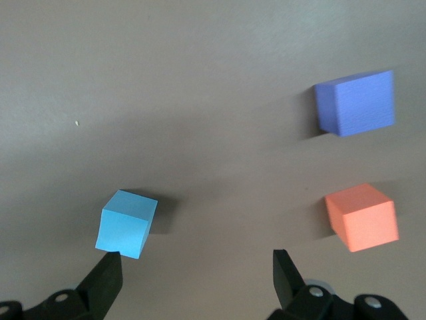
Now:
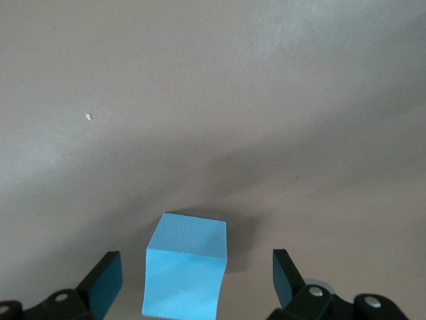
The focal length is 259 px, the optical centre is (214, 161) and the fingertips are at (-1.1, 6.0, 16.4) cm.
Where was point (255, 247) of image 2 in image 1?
[175, 219]
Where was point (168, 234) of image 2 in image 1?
[118, 202]
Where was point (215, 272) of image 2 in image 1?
[141, 228]
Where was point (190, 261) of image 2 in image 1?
[128, 220]
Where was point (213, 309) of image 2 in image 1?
[138, 250]
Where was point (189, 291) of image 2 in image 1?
[124, 237]
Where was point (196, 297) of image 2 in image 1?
[128, 240]
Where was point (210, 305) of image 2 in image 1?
[136, 247]
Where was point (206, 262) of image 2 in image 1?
[137, 221]
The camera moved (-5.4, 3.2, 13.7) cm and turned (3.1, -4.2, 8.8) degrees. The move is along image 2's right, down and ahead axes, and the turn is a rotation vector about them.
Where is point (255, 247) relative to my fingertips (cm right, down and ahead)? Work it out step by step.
In image 1: (175, 219)
Lens distortion: small
Without the rotation = (175, 219) rotated by (-3.1, 4.2, -8.8) degrees = (204, 237)
Parallax in x = 204 - 255 = -51 px
Pixels from centre = 204 - 214 = -10 px
Depth = (focal length * move right - pixels from centre * move ahead) / parallax = (259 * (-5.4) - (-10) * 13.7) / (-51) = (-1398.6 - (-137)) / (-51) = -1261.6 / (-51) = 24.7 cm
Right of the camera = (x - centre x) * depth / focal length = (255 - 214) * 24.7 / 259 = 3.9 cm
Down from the camera = (y - centre y) * depth / focal length = (247 - 161) * 24.7 / 259 = 8.2 cm
From the fingertips = (right, down, depth) - fingertips = (3.9, 8.2, 24.7) - (-1.1, 6.0, 16.4) = (5.0, 2.2, 8.3) cm
Between the fingers? no
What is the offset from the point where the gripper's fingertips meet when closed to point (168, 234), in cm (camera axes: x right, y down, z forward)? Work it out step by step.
In image 1: (118, 202)
Lens distortion: small
Without the rotation = (118, 202) rotated by (-3.1, 4.2, -8.8) degrees = (146, 228)
Parallax in x = 146 - 168 = -22 px
Pixels from centre = 146 - 214 = -68 px
Depth = (focal length * move right - pixels from centre * move ahead) / parallax = (259 * (-5.4) - (-68) * 13.7) / (-22) = (-1398.6 - (-931.6)) / (-22) = -467 / (-22) = 21.2 cm
Right of the camera ~ -3.9 cm
Down from the camera ~ 6.1 cm
From the fingertips = (right, down, depth) - fingertips = (-3.9, 6.1, 21.2) - (-1.1, 6.0, 16.4) = (-2.8, 0.1, 4.8) cm
Between the fingers? no
